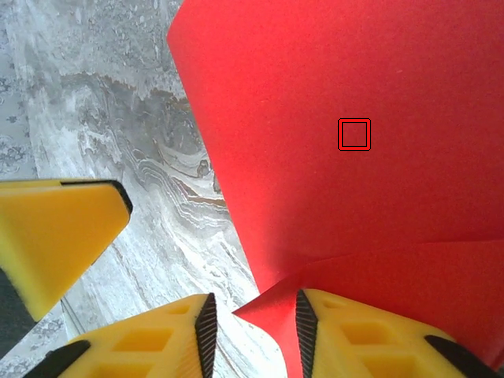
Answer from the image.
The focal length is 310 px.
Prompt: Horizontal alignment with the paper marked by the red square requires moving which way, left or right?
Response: right

